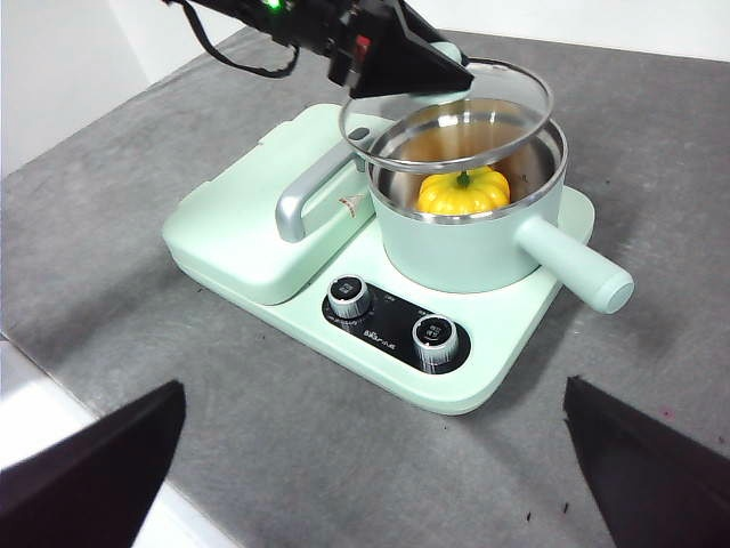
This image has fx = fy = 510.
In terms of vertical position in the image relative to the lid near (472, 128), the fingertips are further down.
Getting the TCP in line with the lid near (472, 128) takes 3.0 in to the right and 1.2 in up.
